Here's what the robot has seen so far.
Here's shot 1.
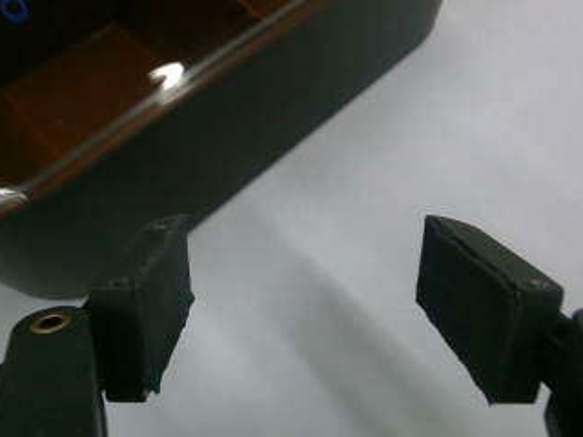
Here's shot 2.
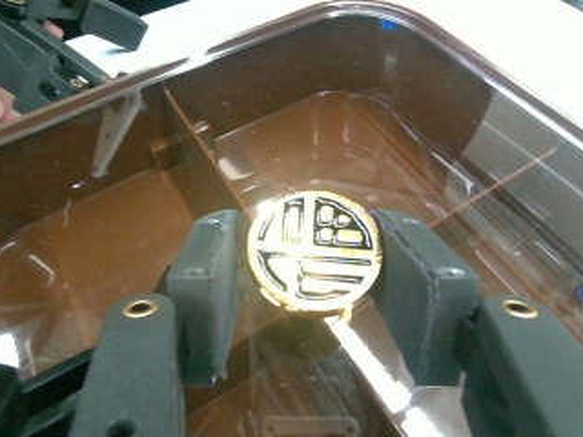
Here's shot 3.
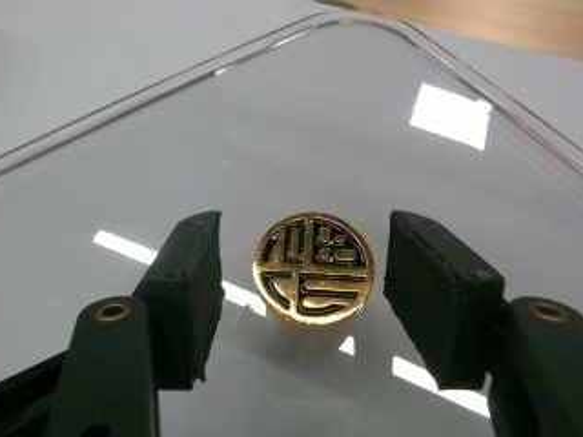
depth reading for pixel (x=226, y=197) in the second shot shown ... 170mm
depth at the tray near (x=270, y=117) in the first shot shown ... 142mm
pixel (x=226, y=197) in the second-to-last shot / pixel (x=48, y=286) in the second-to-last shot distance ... 98mm
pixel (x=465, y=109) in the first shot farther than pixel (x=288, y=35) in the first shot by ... 63mm
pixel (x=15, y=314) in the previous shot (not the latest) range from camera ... 174mm
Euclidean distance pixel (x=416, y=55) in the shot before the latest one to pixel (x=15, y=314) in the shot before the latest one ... 234mm
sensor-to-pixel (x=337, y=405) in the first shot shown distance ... 128mm
